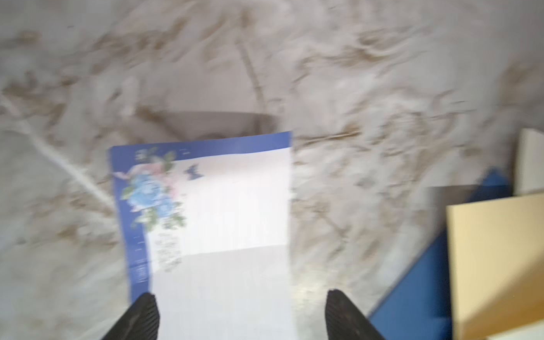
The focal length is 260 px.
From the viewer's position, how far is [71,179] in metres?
0.165

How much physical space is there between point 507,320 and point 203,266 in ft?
0.868

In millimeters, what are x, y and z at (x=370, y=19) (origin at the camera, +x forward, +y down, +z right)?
(227, -120, 82)

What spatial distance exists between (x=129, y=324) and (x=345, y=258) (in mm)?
192

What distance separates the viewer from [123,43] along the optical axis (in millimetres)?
169

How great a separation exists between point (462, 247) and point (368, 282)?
3.33 inches

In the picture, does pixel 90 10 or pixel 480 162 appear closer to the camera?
pixel 90 10

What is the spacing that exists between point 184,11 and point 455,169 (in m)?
0.270

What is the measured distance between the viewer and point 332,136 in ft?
0.733

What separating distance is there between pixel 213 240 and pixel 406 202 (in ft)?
0.566

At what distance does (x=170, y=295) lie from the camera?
19.1 centimetres

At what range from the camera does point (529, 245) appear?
10.89 inches

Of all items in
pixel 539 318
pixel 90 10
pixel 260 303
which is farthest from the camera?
pixel 539 318

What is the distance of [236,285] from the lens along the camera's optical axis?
0.675 ft

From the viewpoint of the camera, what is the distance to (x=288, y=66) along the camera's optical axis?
0.207m

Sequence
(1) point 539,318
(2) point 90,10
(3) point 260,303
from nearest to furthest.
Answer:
(2) point 90,10 → (3) point 260,303 → (1) point 539,318

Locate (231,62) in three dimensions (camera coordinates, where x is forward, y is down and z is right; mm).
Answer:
(193, -77, -32)

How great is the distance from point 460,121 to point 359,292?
174 mm

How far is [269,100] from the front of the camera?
20.5 cm

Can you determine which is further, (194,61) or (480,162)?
(480,162)

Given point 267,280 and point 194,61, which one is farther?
point 267,280

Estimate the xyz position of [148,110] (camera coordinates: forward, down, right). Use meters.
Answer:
(0.177, -0.040, -0.089)

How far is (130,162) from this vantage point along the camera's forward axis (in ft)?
0.497
